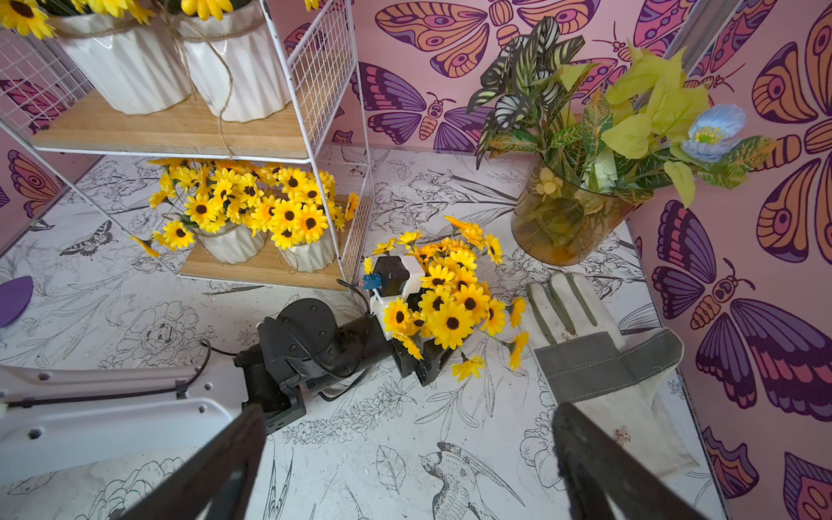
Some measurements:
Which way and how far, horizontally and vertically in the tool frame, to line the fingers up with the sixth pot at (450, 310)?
It's 3.8 cm to the right and 8.2 cm down in the gripper's frame.

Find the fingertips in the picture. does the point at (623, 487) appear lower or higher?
In the picture, the point at (623, 487) appears lower than the fingertips.

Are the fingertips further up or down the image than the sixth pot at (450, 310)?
The fingertips are further down in the image.

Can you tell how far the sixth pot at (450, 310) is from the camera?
28.1 cm or so.

